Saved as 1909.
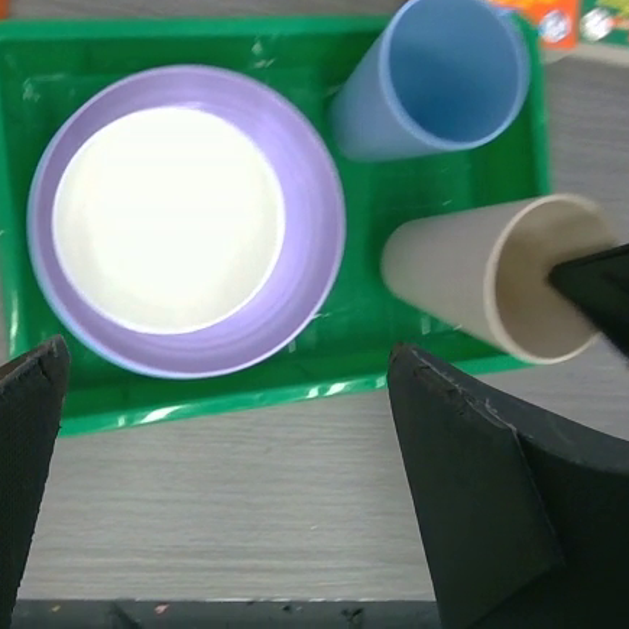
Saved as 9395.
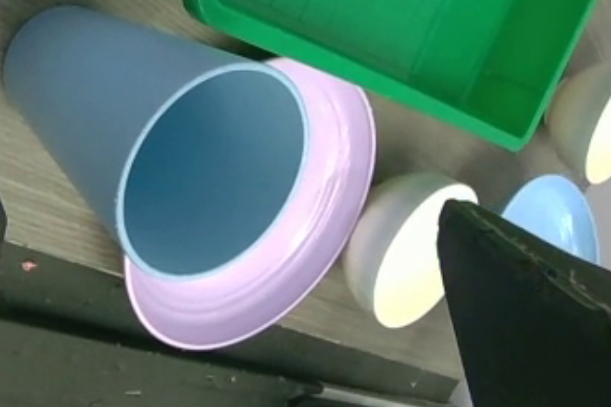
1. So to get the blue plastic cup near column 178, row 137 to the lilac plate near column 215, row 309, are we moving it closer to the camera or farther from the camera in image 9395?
farther
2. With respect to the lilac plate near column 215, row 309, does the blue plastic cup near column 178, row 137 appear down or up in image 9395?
up
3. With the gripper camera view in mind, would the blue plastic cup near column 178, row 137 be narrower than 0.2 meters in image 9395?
yes
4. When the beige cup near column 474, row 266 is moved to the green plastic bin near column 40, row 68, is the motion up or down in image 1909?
up
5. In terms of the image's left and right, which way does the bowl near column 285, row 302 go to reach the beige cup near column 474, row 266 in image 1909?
right
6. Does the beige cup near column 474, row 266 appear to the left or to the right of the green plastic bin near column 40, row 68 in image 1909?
right
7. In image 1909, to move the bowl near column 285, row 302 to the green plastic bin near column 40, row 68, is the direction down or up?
up
